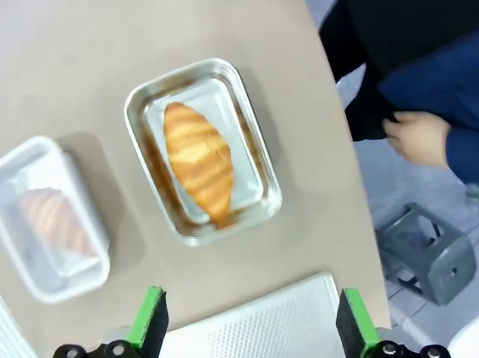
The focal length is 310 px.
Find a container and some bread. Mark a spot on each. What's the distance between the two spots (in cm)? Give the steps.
Container: pixel (46, 223), depth ≈ 31.4 cm
Bread: pixel (199, 152), depth ≈ 31.9 cm
Gap in the image plane ≈ 20.7 cm
Depth gap = 31.9 − 31.4 = 0.5 cm
Distance = √(gap in the image plane² + depth gap²) = √(20.7² + 0.5²) = 20.7 cm
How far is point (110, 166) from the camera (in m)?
0.356
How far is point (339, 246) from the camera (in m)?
0.423
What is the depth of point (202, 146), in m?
0.320
